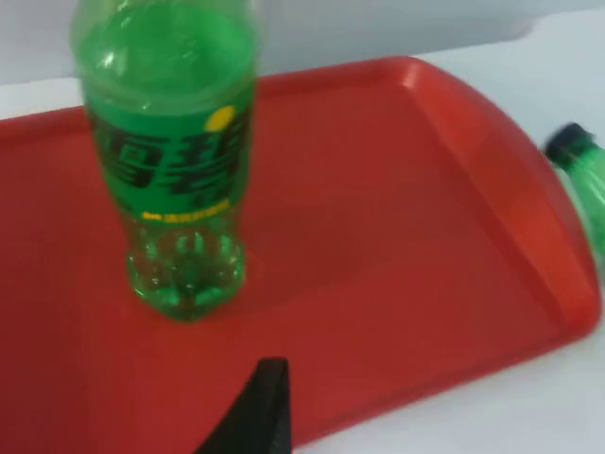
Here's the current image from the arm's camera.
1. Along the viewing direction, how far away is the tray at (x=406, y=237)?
~37.0 centimetres.
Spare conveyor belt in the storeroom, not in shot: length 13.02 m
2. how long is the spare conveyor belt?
The spare conveyor belt is 13.02 m long.
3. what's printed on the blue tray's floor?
The tray is red, and its floor looks plain.
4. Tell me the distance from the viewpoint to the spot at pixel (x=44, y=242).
~33.7 centimetres.
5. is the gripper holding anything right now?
No, the dark gripper tip at the bottom edge doesn't appear to be holding or touching anything.
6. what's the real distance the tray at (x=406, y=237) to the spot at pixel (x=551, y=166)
~10.9 centimetres.
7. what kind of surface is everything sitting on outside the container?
A plain white surface
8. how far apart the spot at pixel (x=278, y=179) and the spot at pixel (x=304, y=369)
~13.4 centimetres.
